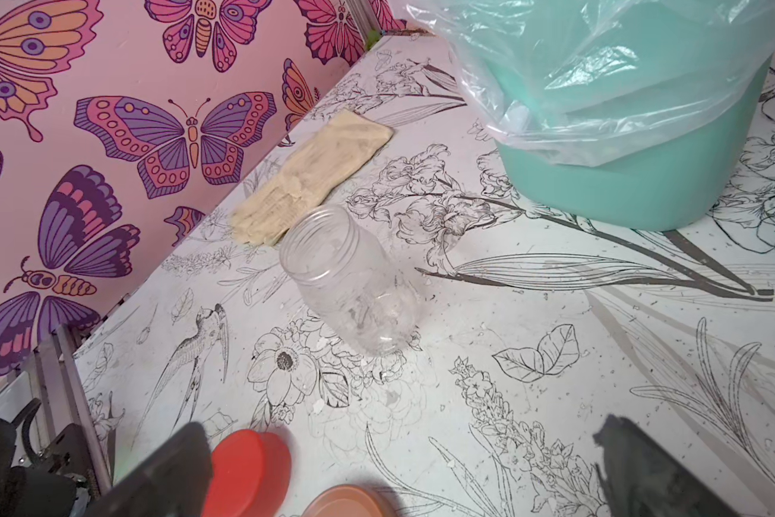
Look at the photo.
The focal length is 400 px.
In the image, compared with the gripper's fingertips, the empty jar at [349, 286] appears higher.
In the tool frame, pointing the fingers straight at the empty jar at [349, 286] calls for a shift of 4.2 centimetres left and 8.6 centimetres down.
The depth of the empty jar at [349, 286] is 29.4 centimetres.
